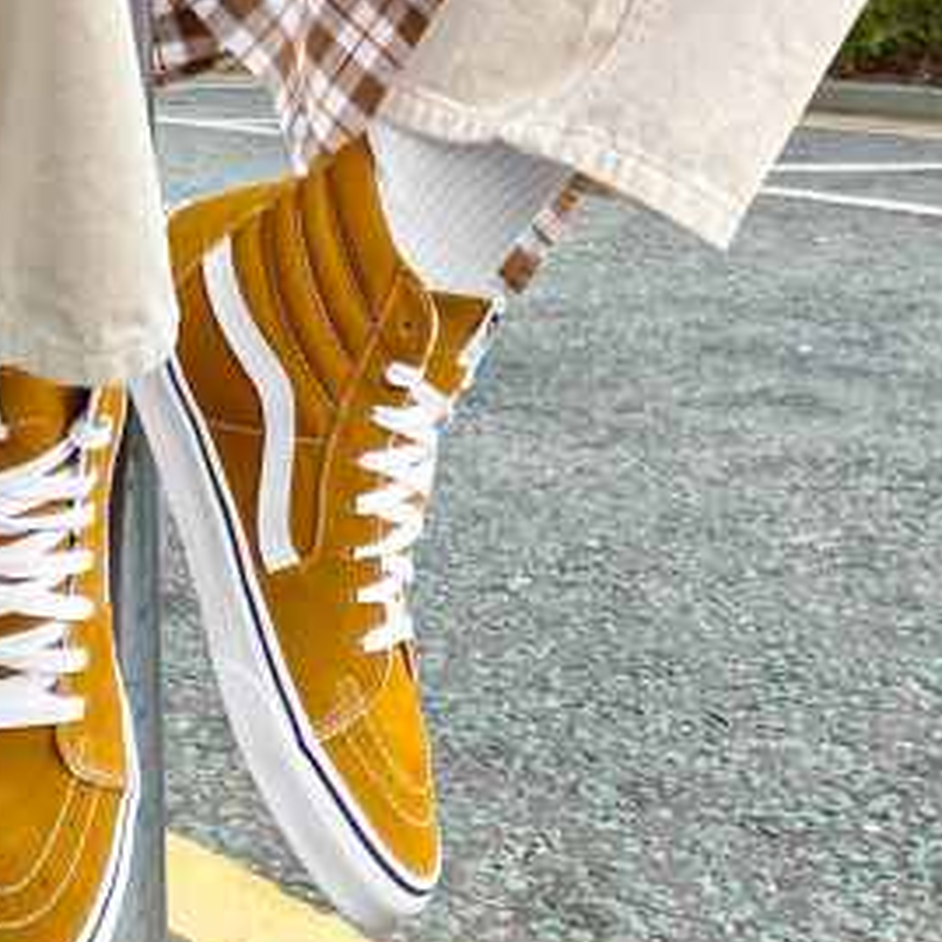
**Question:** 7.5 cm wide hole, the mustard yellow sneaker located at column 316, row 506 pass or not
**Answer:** nope

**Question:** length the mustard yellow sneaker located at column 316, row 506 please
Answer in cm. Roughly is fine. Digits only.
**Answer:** 30

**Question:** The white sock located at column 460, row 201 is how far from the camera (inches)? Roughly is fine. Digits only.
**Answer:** 61

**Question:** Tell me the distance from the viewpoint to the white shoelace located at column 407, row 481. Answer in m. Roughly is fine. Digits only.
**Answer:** 1.58

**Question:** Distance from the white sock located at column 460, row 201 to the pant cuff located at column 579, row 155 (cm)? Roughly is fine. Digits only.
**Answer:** 7

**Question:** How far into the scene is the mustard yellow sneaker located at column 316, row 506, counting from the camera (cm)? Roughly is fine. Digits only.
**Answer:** 157

